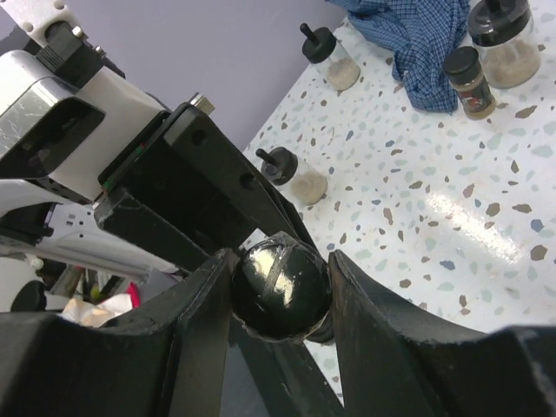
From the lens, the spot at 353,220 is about 55.5 cm away.
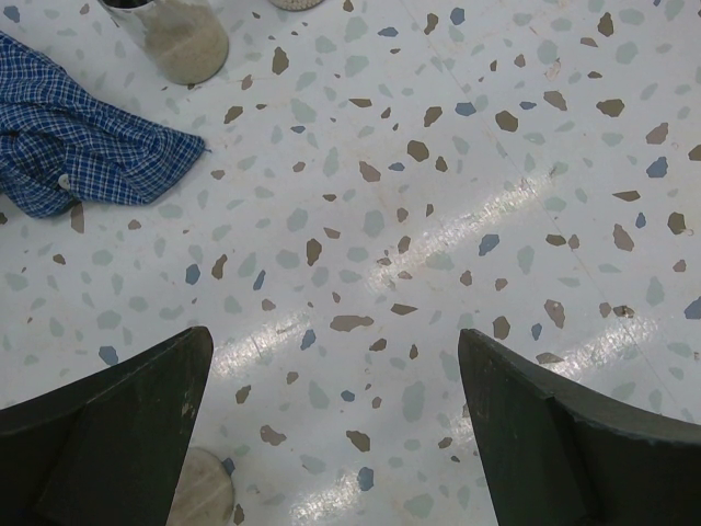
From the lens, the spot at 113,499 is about 8.6 cm away.
